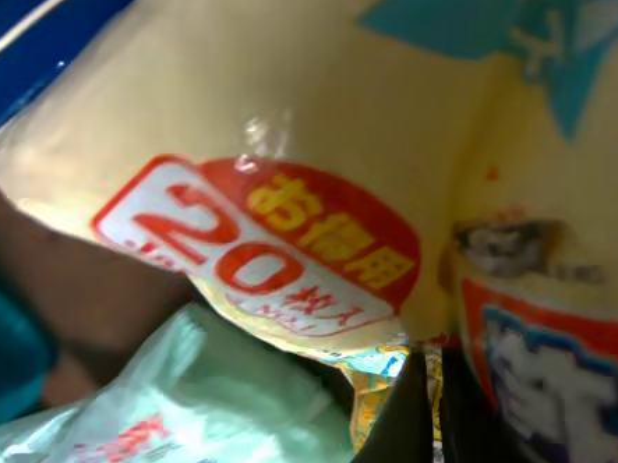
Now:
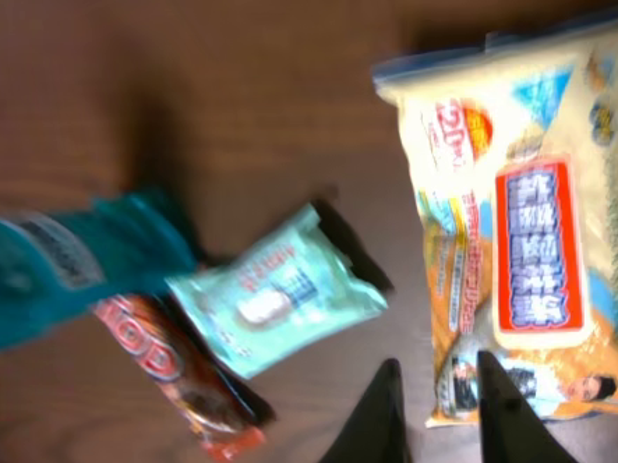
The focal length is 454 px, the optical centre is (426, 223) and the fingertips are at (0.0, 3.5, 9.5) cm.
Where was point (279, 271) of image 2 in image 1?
out of view
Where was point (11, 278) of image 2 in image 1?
out of view
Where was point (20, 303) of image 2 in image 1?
out of view
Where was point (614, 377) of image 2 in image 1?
out of view
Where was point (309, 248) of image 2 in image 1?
[196, 412]
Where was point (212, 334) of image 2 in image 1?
out of view
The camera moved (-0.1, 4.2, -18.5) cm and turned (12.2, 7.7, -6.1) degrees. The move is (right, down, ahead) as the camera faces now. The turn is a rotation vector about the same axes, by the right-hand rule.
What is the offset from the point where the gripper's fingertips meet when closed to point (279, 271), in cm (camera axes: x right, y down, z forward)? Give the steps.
Match in image 1: out of view, so can't triangulate
Depth ≈ 27.2 cm
Right of the camera = (x − centre x) × depth / focal length = (279 − 426) × 27.2 / 454 = -8.8 cm
Down from the camera = (y − centre y) × depth / focal length = (271 − 223) × 27.2 / 454 = 2.9 cm
Offset = (right, down, depth) − fingertips = (-8.8, 2.9, 27.2) − (0.0, 3.5, 9.5) = (-8.8, -0.6, 17.7) cm
Is that point where the fingertips would close? no
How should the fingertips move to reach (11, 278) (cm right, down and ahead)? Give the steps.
Match in image 1: out of view, so can't triangulate
Depth ≈ 21.7 cm
Right of the camera ≈ -20.1 cm
Down from the camera ≈ 2.6 cm
Offset = (right, down, depth) − fingertips = (-20.1, 2.6, 21.7) − (0.0, 3.5, 9.5) = (-20.1, -0.9, 12.2) cm
Is that point where the fingertips would close? no
